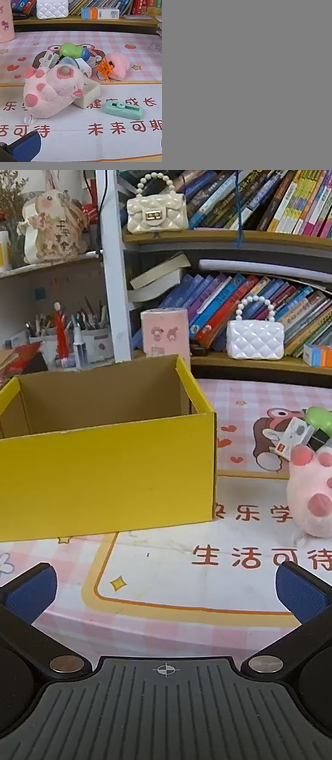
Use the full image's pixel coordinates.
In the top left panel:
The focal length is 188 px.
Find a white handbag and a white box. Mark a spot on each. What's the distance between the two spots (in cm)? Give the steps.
White handbag: pixel (53, 8), depth ≈ 65.7 cm
White box: pixel (88, 96), depth ≈ 33.8 cm
Difference across the image ≈ 35.8 cm
Depth difference = 65.7 - 33.8 = 31.9 cm
Distance = √(difference across the image² + depth difference²) = √(35.8² + 31.9²) = 48.0 cm
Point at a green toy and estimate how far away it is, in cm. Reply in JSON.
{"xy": [72, 50], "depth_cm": 45.6}
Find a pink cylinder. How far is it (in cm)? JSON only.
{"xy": [1, 19], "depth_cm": 53.6}
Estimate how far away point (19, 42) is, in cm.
58.3
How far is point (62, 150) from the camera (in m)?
0.264
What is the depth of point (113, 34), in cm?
68.1
